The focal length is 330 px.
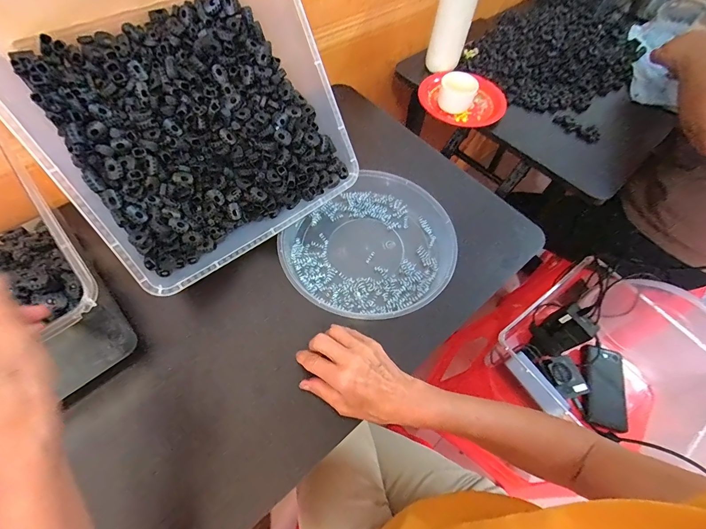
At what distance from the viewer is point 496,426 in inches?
13.91

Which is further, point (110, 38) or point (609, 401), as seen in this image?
point (609, 401)

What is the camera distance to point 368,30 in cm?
68.0

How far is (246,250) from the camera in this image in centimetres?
39.8

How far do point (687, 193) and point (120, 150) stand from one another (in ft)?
3.092

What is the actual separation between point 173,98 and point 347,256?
11.32 inches

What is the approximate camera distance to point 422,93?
656 millimetres

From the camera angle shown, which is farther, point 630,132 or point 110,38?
point 630,132

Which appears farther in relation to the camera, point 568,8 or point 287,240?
point 568,8

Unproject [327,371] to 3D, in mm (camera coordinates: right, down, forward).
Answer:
(-26, 111, 345)

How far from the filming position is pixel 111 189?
359mm

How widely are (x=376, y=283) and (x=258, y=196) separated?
19.1 centimetres

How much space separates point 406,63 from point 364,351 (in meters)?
0.675

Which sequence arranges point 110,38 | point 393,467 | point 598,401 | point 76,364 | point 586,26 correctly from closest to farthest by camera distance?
point 76,364, point 110,38, point 393,467, point 598,401, point 586,26

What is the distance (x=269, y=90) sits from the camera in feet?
1.420

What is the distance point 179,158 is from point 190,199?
0.049m

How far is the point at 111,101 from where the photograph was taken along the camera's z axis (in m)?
0.382

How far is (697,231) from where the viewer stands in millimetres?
670

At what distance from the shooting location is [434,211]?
0.490m

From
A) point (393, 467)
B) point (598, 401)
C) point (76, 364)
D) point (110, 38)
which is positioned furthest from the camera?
point (598, 401)

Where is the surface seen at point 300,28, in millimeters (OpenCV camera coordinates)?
(-59, -267, 376)

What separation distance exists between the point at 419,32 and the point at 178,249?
66.7 centimetres

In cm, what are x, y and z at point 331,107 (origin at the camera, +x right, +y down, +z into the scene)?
(-2.8, -19.6, 41.7)
